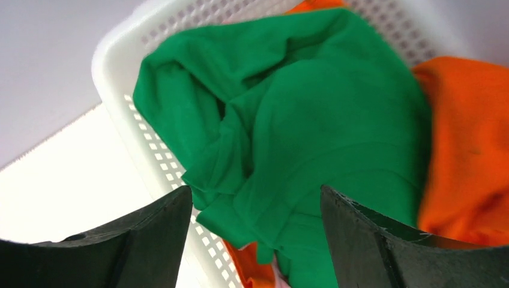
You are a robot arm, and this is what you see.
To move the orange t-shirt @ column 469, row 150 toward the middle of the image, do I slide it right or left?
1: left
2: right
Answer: 1
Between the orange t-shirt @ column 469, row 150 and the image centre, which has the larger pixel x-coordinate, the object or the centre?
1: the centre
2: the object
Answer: 2
